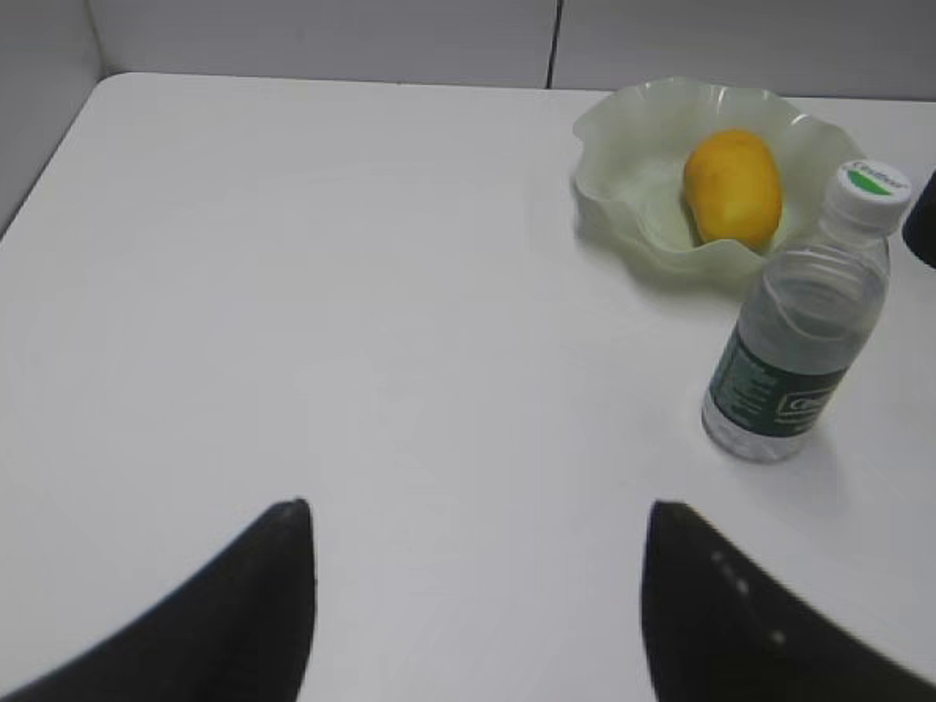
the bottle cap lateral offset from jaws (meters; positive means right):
+0.162
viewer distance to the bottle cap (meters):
0.318
